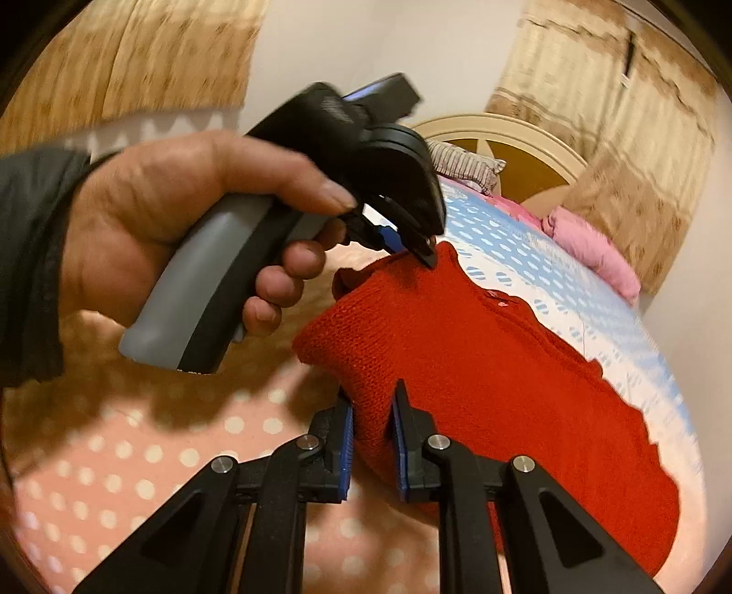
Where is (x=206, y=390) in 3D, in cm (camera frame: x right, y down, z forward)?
(-8.9, 4.1, 13.3)

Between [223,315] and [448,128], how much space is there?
189.5 cm

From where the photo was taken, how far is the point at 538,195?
132.2 cm

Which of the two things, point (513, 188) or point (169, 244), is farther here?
point (513, 188)

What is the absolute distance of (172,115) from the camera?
3.013 feet

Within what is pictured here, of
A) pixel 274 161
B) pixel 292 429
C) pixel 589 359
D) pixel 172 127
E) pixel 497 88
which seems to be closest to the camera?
pixel 274 161

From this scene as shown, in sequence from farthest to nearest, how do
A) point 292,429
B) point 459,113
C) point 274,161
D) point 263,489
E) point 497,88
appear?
point 459,113 > point 497,88 > point 292,429 > point 274,161 > point 263,489

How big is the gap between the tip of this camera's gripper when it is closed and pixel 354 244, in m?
0.23

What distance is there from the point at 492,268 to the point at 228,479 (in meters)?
0.45

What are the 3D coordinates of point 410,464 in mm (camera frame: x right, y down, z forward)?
(11, 41, 69)

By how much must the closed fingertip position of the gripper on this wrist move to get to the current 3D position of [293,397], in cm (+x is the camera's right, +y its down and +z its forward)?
(-4.2, 0.8, 1.9)

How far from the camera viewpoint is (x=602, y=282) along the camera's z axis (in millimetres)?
845

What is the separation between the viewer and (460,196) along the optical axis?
905 mm

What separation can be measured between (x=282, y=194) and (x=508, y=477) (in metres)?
0.12

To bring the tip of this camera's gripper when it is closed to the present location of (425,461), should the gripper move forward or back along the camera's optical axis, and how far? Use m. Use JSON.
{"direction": "back", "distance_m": 0.057}

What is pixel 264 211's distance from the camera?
108 mm

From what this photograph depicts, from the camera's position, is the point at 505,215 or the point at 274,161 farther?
the point at 505,215

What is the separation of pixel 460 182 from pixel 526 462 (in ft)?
4.93

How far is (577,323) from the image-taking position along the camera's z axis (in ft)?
1.27

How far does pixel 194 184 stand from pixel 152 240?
0.104 ft

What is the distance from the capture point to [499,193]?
4.774ft

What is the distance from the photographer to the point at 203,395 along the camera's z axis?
0.13m

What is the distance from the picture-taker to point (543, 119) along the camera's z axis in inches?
44.36

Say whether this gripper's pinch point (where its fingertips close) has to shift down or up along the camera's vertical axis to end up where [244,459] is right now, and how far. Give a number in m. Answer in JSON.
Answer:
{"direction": "down", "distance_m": 0.032}

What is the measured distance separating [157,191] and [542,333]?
1.147 ft

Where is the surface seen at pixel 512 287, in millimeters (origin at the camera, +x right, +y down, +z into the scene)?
(221, -43, 394)

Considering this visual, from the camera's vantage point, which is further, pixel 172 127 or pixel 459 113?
pixel 459 113
